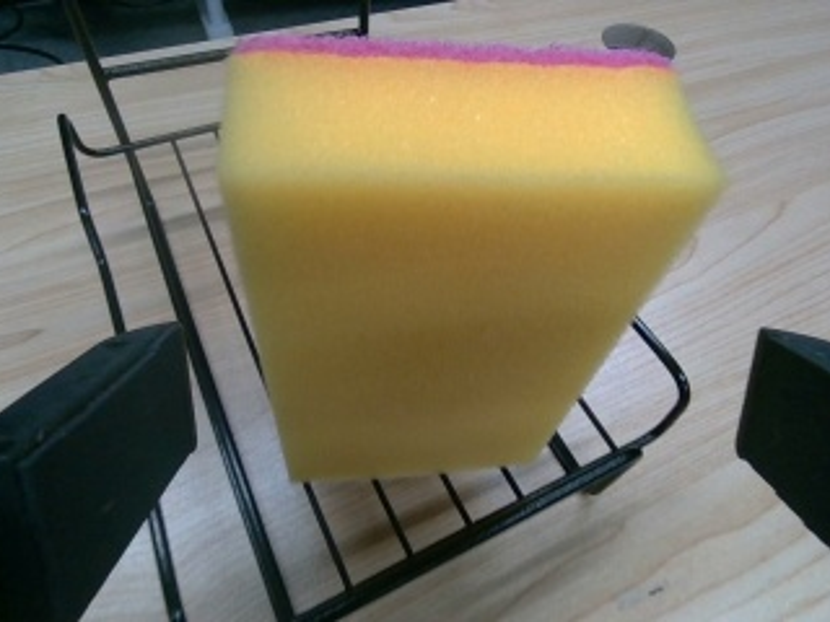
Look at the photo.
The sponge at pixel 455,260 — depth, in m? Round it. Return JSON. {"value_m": 0.08}
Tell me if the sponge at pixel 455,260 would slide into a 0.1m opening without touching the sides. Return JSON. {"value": true}
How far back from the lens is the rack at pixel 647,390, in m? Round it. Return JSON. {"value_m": 0.22}
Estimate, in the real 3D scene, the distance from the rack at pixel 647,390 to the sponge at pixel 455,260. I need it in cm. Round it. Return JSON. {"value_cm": 17}
